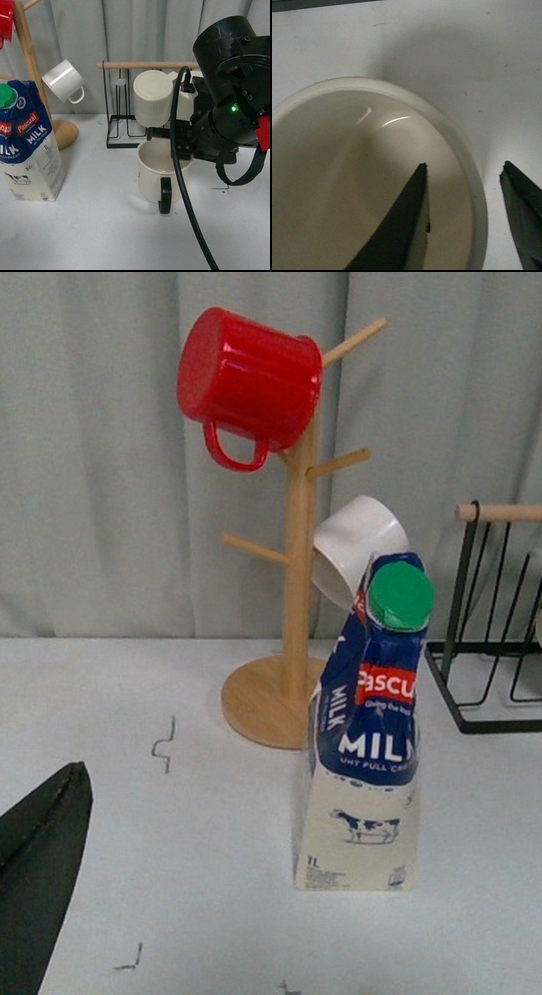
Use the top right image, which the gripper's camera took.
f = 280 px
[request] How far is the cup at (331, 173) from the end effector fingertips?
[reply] 3.3in
